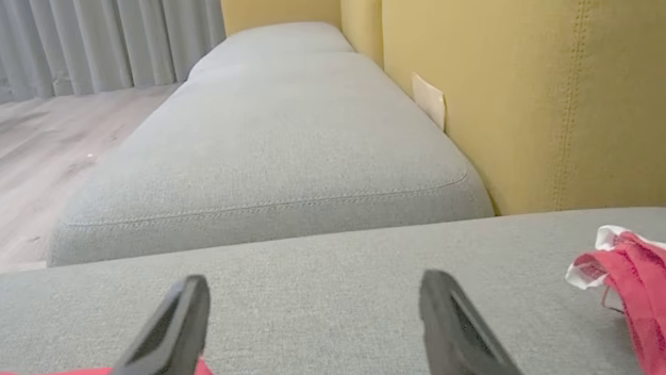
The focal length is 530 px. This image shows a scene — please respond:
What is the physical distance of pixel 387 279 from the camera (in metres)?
0.345

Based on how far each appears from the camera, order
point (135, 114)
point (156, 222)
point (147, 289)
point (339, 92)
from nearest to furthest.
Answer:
1. point (147, 289)
2. point (156, 222)
3. point (339, 92)
4. point (135, 114)

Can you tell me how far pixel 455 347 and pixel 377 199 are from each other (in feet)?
1.749

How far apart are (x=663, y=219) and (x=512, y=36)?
273 mm

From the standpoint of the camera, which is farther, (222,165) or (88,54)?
(88,54)

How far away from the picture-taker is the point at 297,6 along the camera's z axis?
9.063 feet

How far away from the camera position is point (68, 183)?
1.823 metres

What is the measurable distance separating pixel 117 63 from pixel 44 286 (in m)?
3.616

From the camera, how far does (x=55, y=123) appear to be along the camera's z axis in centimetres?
285.7

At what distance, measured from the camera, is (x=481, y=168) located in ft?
2.372

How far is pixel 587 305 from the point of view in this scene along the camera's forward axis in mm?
305

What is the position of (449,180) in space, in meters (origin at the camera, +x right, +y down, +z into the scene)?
(0.140, -0.007, 0.647)

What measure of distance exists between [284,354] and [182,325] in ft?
0.641

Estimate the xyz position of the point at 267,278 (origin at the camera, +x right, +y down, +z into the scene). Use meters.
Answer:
(-0.046, 0.064, 0.361)

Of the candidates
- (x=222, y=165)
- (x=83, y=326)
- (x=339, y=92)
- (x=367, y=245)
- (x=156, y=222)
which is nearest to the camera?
(x=83, y=326)

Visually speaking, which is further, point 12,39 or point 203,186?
point 12,39

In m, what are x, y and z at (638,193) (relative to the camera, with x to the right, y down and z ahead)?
(0.314, 0.007, 0.554)

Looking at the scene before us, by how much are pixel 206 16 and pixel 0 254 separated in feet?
8.580

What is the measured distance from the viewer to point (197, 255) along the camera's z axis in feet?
1.376

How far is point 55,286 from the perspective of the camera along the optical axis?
38.0cm

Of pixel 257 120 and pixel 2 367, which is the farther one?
pixel 257 120

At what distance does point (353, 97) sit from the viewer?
95.8 centimetres

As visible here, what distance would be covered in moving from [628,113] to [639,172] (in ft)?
0.209
